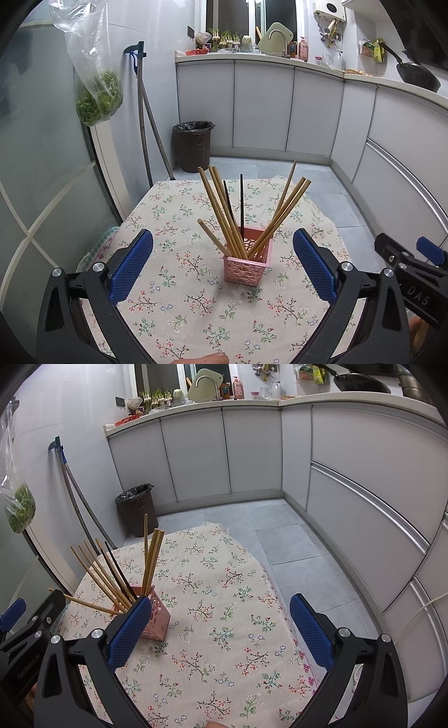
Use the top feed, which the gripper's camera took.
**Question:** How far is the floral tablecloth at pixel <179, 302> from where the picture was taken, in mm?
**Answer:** 262mm

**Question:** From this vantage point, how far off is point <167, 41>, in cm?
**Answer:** 76.6cm

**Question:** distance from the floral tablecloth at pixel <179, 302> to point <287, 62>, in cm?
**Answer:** 129.9cm

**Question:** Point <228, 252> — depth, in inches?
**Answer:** 10.3in

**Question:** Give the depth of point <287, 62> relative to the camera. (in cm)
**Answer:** 88.0cm

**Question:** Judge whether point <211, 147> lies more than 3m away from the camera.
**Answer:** no

